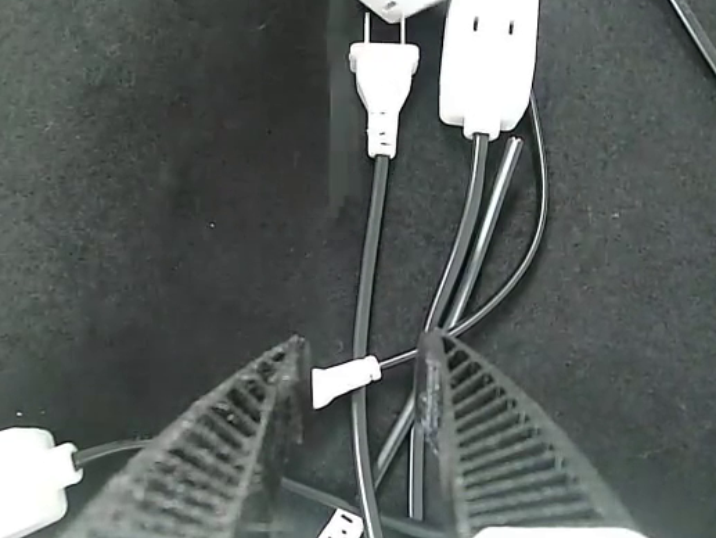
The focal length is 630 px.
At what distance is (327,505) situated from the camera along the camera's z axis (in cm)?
18.9

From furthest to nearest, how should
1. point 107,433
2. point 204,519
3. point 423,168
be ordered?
point 423,168
point 107,433
point 204,519

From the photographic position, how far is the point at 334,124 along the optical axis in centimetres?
22.0

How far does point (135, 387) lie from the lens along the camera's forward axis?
197 millimetres

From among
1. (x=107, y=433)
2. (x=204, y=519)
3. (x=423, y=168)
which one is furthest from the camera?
(x=423, y=168)

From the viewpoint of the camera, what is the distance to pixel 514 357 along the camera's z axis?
20.2 centimetres

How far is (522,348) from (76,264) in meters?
0.15

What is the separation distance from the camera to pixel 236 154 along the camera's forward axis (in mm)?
217

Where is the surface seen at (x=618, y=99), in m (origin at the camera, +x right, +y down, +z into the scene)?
(0.093, -0.061, 0.226)

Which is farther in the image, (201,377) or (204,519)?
(201,377)

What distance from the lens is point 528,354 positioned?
202mm

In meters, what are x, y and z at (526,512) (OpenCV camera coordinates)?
(0.023, 0.033, 0.085)

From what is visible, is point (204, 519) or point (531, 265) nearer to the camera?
point (204, 519)

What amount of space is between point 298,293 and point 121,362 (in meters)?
0.06

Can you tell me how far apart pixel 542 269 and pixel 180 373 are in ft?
0.40

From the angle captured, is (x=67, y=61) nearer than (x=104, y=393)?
No

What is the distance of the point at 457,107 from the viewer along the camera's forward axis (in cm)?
20.4

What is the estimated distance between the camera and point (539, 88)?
0.23 metres

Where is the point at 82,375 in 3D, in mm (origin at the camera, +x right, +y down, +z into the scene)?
(-86, 33, 197)

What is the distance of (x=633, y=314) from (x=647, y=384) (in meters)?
0.02

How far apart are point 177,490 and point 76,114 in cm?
17.0

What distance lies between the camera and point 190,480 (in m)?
0.09

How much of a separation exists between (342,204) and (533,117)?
0.241 feet
